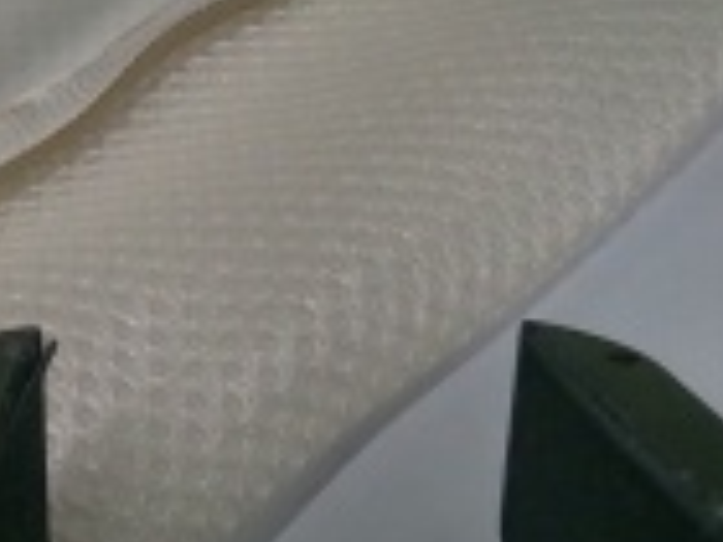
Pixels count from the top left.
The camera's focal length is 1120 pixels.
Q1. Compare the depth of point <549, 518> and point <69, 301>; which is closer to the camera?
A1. Between point <549, 518> and point <69, 301>, the lens is nearest to point <549, 518>.

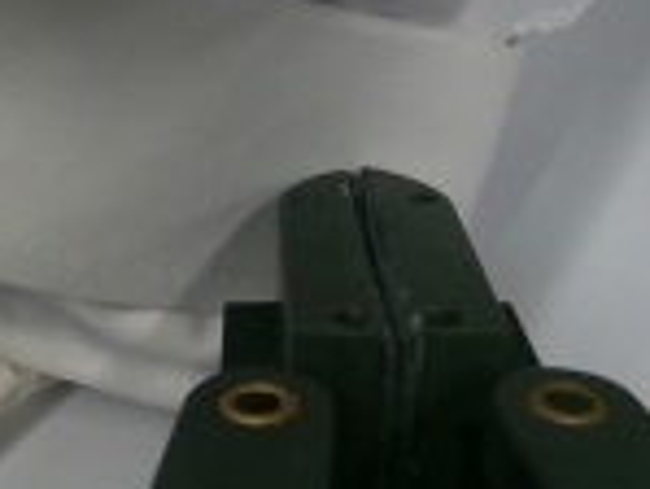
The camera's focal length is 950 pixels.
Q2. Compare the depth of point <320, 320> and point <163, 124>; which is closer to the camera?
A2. Between point <320, 320> and point <163, 124>, the lens is nearest to point <320, 320>.

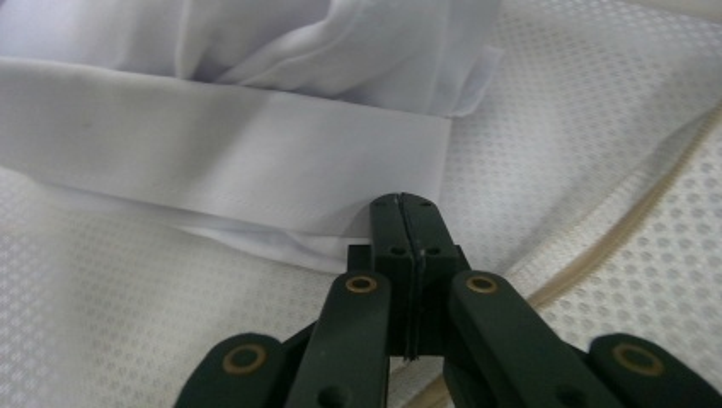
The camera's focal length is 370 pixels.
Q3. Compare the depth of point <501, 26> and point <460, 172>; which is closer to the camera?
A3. Between point <501, 26> and point <460, 172>, the lens is nearest to point <460, 172>.

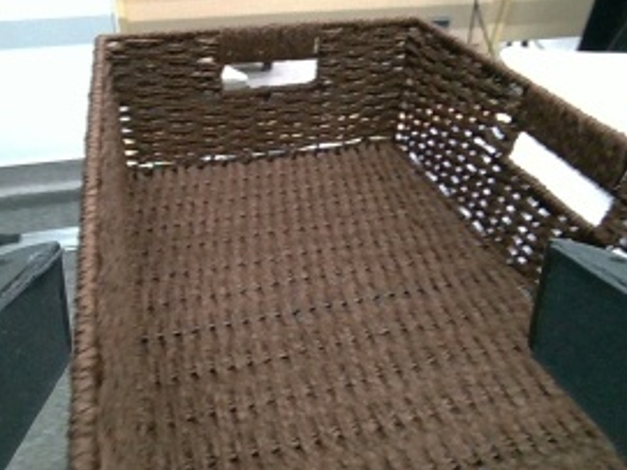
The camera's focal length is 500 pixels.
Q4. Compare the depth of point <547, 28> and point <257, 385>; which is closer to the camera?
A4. Between point <547, 28> and point <257, 385>, the lens is nearest to point <257, 385>.

